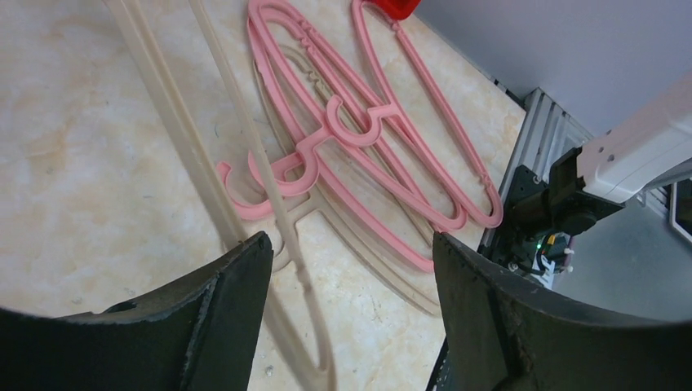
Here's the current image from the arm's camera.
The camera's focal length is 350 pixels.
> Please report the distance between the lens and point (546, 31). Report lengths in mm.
The depth is 617 millimeters.
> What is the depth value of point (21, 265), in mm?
Around 288 millimeters.
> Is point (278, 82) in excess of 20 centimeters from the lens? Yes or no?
yes
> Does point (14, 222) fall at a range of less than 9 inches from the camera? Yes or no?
no
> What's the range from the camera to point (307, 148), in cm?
The camera is 40.9 centimeters from point (307, 148).
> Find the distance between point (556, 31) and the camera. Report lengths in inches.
Roughly 24.0 inches from the viewpoint.
